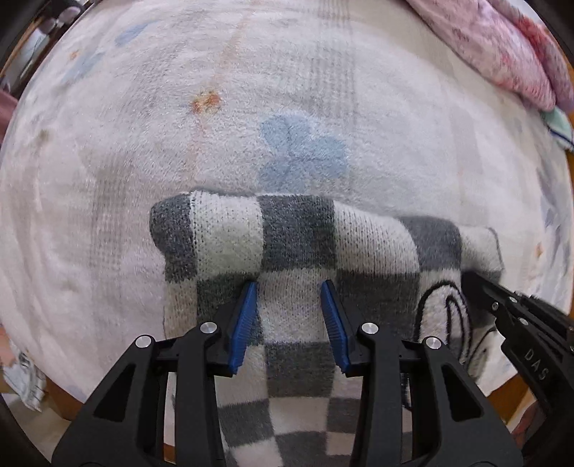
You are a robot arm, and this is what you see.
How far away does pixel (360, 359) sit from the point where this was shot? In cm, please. 6.6 centimeters.
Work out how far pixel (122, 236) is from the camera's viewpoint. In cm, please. 16.6 centimeters.
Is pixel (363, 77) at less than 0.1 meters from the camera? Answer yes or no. No.
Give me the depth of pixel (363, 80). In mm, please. 195 millimeters.
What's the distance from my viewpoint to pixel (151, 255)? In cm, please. 16.5 centimeters.
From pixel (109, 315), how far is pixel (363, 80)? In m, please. 0.363 meters.
